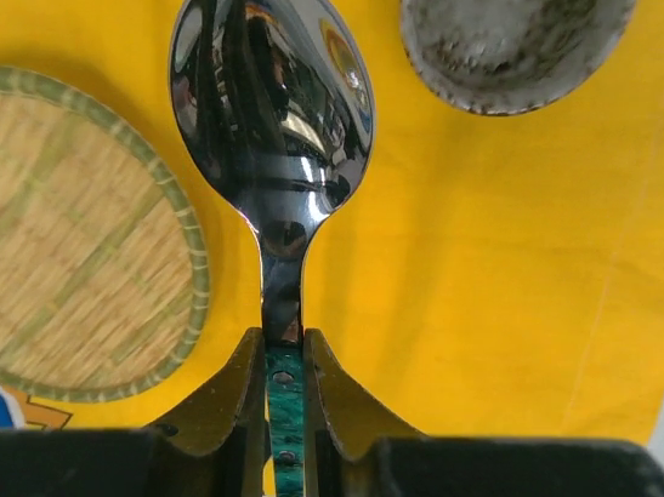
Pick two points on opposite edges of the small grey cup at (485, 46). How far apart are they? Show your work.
Real size ≈ 6.6 cm
Edges: (406, 46), (616, 46)
Size in pixels = 616 - 406 = 210 px
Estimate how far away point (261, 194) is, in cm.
12.0
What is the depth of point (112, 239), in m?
0.237
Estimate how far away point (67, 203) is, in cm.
23.2
